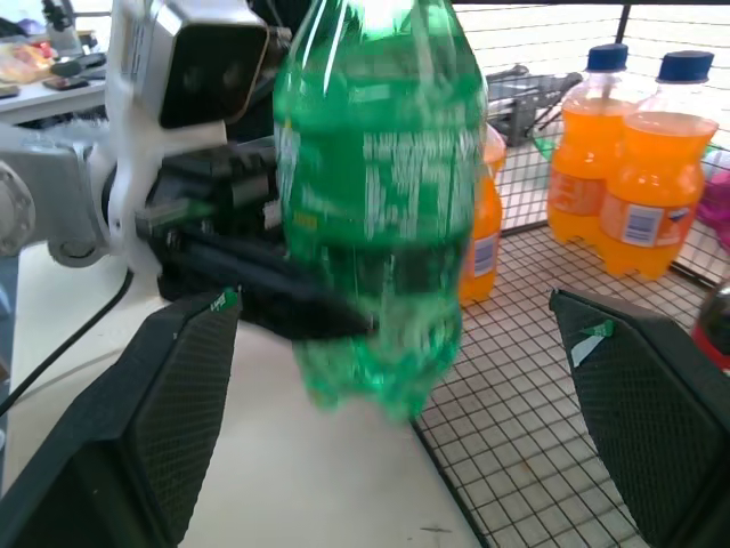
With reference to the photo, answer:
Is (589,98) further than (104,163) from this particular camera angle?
Yes

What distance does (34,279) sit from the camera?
0.431 metres

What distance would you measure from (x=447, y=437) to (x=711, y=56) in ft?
0.919

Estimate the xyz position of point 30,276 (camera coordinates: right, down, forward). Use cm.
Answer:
(-32.3, 0.3, 43.4)

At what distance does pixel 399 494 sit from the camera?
0.228m

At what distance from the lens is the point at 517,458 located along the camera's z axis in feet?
0.782

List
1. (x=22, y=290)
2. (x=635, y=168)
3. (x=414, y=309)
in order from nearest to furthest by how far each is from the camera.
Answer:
(x=414, y=309)
(x=635, y=168)
(x=22, y=290)

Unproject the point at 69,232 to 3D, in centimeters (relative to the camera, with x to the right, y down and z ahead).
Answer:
(-13.6, -1.9, 20.8)

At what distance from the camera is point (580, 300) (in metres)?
0.087

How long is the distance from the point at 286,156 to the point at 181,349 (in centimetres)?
7.7

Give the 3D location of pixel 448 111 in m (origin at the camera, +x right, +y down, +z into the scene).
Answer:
(0.022, -0.042, 0.115)

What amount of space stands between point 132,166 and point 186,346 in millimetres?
118

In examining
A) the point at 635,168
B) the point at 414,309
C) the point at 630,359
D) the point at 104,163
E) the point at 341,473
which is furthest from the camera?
the point at 635,168

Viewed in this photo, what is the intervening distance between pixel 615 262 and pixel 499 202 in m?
0.121

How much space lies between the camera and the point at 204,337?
80 millimetres

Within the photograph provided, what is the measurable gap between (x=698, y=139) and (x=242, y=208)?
0.295 m

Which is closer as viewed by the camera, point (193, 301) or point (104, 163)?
point (193, 301)

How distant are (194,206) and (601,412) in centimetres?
13.4

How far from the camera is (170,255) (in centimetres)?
15.4

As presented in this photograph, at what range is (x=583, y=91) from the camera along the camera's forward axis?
0.341m

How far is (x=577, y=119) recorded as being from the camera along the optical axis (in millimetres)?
346

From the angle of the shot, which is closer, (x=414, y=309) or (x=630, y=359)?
(x=630, y=359)

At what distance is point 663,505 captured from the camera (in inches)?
2.60
